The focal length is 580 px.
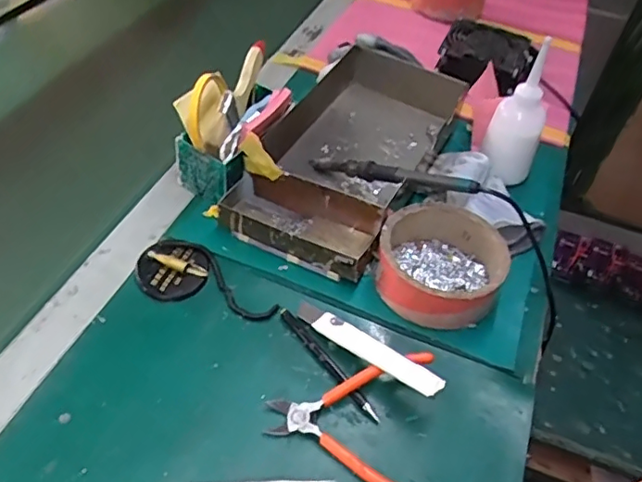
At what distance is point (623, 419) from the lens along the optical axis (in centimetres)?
112.3

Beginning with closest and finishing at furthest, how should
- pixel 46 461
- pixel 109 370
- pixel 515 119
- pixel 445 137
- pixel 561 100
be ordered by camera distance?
1. pixel 46 461
2. pixel 109 370
3. pixel 515 119
4. pixel 445 137
5. pixel 561 100

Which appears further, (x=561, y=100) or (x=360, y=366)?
(x=561, y=100)

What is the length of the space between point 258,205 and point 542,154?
429mm

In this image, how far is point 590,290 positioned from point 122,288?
1102mm

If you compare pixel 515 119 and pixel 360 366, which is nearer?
pixel 360 366

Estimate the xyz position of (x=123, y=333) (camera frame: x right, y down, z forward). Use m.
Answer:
(-0.178, 0.083, 0.522)

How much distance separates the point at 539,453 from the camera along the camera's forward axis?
1.15m

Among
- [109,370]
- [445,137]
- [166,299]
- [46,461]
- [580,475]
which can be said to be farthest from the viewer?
[580,475]

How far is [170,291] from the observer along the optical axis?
0.55 m

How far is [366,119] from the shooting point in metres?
0.74

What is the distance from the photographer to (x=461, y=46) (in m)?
0.81

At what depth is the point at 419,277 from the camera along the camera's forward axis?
0.58 m

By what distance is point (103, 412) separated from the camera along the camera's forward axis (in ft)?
1.55

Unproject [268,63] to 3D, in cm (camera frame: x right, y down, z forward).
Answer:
(-7.9, -26.5, 86.5)

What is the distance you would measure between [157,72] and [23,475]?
0.63 meters

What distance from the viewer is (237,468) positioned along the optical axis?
17.82 inches

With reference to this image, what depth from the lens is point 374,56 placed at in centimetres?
77.7

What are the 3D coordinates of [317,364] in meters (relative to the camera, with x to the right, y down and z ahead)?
(-0.003, 0.110, 0.516)

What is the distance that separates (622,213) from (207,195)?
1.00 meters

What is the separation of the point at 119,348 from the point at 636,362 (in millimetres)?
1110

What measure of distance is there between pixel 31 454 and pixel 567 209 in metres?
1.20

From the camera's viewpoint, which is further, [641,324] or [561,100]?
[641,324]
